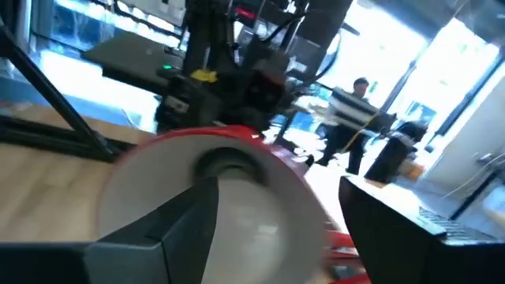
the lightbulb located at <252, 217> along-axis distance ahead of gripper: 1.9 cm
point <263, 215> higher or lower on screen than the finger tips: Lower
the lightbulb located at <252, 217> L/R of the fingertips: Left
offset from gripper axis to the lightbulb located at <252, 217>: 1.3 cm to the left / 3.0 cm down
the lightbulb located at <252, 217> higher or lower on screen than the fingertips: Lower
